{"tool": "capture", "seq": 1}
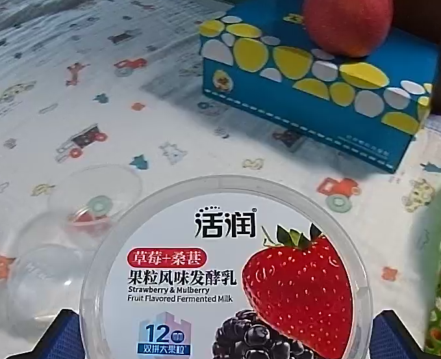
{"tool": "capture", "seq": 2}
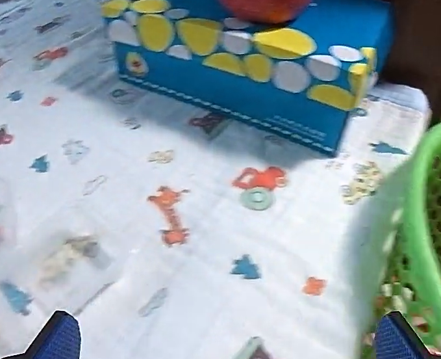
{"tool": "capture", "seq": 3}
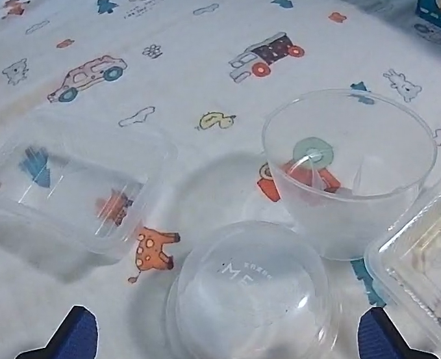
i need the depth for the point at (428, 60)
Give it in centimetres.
24.1 centimeters
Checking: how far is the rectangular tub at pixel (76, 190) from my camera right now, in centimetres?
19.3 centimeters
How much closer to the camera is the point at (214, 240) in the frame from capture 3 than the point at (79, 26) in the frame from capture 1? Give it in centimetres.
36.6 centimeters
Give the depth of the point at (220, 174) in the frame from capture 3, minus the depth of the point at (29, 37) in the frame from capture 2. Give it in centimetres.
-24.5 centimeters
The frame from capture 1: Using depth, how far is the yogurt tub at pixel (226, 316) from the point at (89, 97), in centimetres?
35.8 centimeters
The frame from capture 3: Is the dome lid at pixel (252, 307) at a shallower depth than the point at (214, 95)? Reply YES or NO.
YES
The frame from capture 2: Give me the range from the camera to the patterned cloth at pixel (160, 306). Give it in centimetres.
22.7 centimeters
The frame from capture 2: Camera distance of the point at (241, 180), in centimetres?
29.3 centimeters
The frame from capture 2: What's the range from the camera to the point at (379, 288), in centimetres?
23.4 centimeters
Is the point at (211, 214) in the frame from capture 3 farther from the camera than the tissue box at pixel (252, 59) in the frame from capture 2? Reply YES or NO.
NO
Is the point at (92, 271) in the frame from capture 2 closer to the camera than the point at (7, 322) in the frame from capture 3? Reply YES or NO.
NO
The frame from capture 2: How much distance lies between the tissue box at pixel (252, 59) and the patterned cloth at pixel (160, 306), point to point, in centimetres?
17.9 centimeters
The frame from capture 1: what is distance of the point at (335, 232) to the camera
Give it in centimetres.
12.2 centimeters
